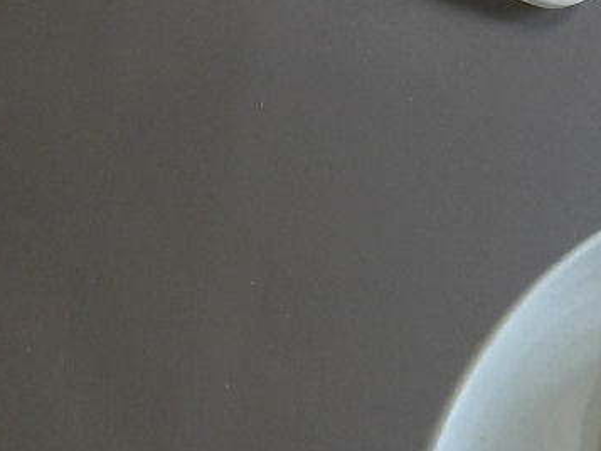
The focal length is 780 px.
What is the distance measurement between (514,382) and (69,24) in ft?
0.760

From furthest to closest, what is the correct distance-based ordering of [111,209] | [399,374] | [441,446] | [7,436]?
1. [399,374]
2. [111,209]
3. [7,436]
4. [441,446]

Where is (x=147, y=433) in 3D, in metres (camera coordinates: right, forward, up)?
(-0.059, 0.305, -0.081)

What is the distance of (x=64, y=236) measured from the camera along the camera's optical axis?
0.307 m

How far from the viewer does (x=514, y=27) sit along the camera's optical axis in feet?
1.217

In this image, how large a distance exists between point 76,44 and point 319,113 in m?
0.102

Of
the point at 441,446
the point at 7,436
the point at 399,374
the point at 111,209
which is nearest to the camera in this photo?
the point at 441,446

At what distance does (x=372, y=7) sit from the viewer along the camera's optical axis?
0.353 m

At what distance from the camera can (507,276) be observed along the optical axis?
0.353m

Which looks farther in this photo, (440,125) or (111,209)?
(440,125)

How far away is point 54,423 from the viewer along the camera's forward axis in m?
0.297

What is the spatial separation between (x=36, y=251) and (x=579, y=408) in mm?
210

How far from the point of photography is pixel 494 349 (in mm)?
173

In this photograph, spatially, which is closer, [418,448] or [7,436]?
[7,436]

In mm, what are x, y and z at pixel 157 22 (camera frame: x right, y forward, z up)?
(-59, 327, 84)

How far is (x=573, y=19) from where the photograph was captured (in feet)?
1.248

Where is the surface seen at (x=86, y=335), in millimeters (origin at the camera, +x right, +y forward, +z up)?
(-82, 304, -42)

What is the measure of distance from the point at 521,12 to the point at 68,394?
10.45 inches

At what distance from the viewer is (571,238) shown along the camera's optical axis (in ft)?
1.193

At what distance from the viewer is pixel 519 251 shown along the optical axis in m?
0.356

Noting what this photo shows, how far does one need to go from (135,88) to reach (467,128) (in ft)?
0.485

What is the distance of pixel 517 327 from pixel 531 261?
0.191m
